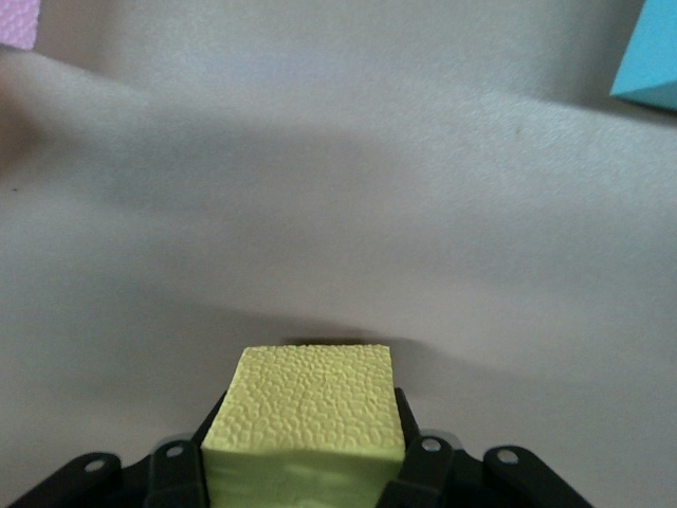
checking depth order, point (97, 76) or point (107, 343) nearer the camera?
=> Point (97, 76).
Which one's nearer, point (532, 374) or point (443, 26)?
=> Point (443, 26).
Camera distance of point (16, 102)?
=> About 16.7 centimetres.
Report the depth value at point (595, 296).
=> About 17.1 centimetres.
Depth estimate for point (278, 473), please.
=> About 11.1 centimetres.
Next, the distance between point (595, 296) and point (532, 374).
=> About 4.3 centimetres.
